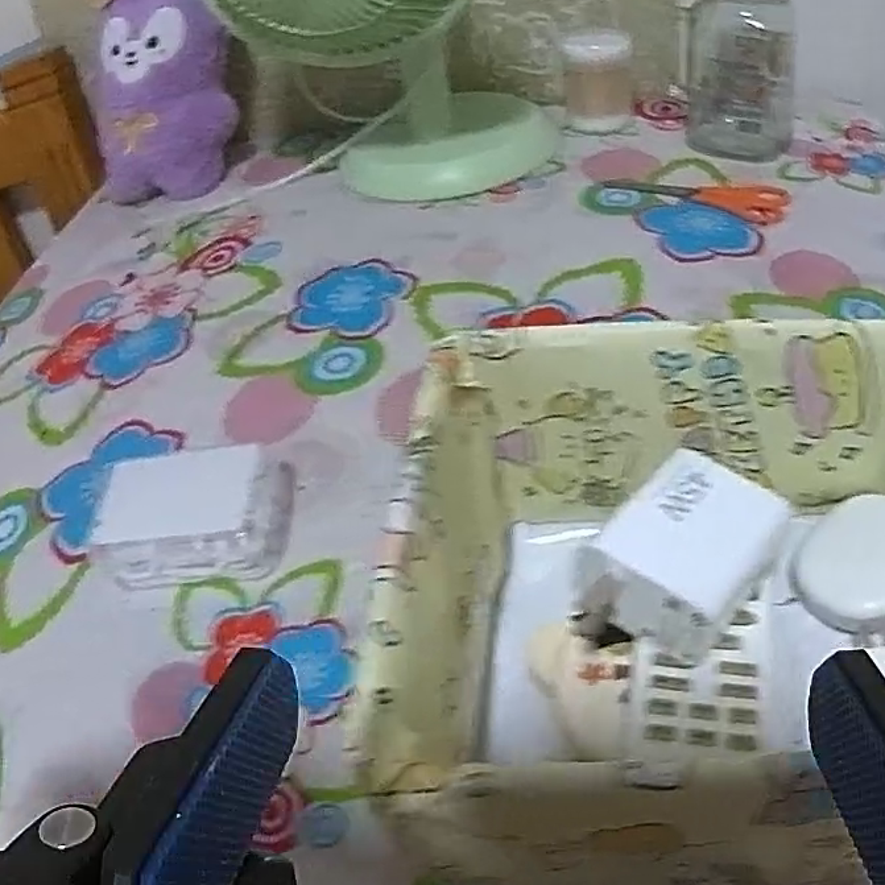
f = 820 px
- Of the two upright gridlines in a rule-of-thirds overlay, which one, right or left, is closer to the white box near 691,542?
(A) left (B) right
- (B) right
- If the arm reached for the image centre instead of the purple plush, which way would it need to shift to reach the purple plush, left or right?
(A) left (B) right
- (A) left
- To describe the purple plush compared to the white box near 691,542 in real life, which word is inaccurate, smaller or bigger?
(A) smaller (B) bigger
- (A) smaller
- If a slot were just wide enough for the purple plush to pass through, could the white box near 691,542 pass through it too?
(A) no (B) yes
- (B) yes
